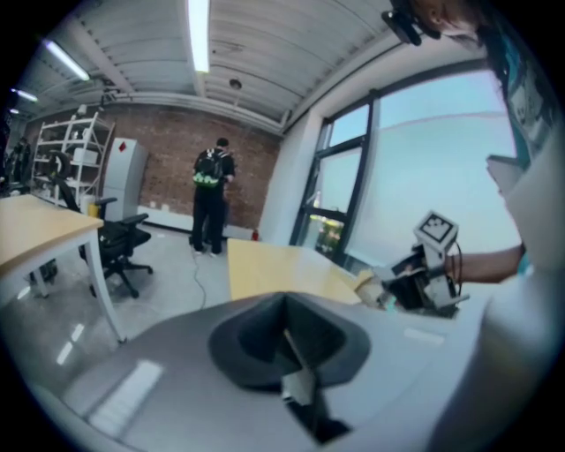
Any idea how far point (390, 244) is from the backpack at (209, 166)? -> 1.95 meters
Any idea how far point (320, 174) is from point (275, 228)? -> 1.05 meters
Any idea how far point (342, 139) is from point (216, 223)? -> 2.13 meters
